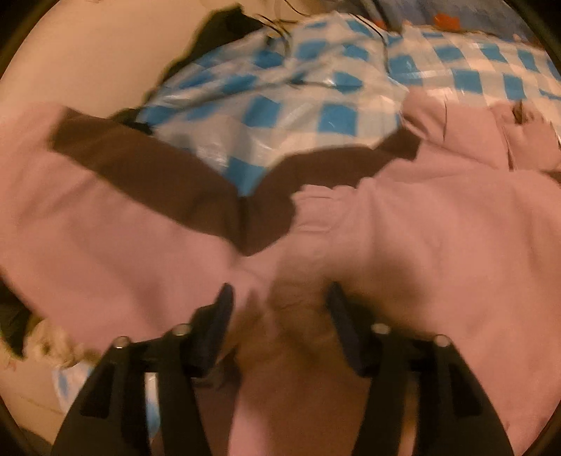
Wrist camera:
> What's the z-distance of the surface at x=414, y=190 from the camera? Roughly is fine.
14 centimetres
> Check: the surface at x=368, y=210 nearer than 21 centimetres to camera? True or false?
True
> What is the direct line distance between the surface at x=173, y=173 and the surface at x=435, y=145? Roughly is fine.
24 centimetres
